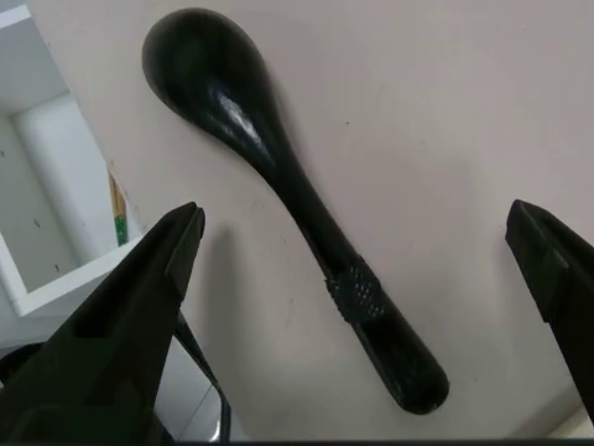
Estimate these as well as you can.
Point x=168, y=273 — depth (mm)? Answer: Point x=168, y=273 sits about 98 millimeters away.
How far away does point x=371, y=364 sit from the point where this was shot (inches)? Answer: Roughly 5.4 inches from the viewpoint.
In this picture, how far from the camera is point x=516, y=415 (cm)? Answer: Around 13.5 centimeters.
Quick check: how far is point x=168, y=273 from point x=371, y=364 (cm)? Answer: Around 7.8 centimeters.
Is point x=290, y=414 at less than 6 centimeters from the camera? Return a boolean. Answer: false
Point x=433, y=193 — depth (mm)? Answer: 149 millimeters, roughly.
